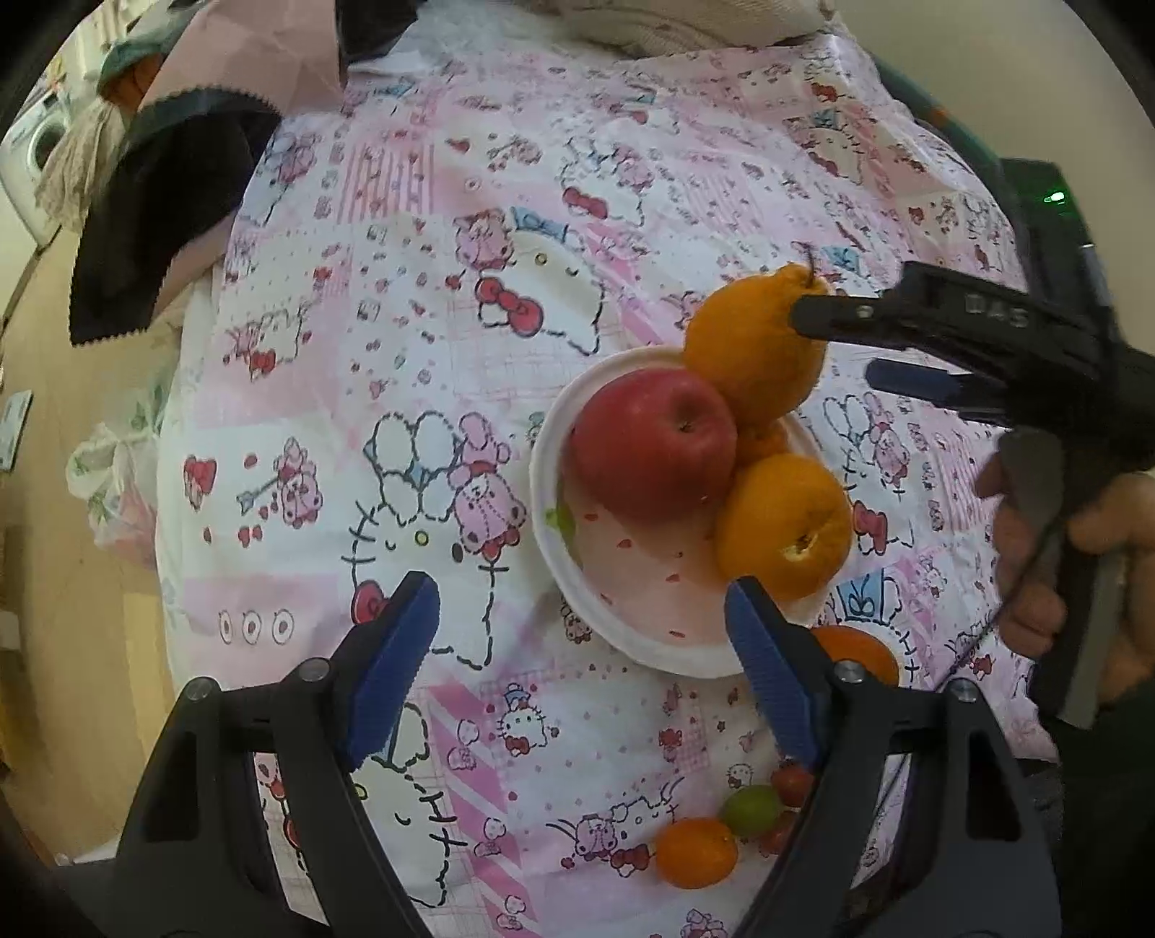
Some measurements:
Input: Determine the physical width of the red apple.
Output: 86 millimeters
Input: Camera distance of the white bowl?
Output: 225 millimeters
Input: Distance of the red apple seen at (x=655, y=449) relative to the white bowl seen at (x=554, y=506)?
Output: 61 millimeters
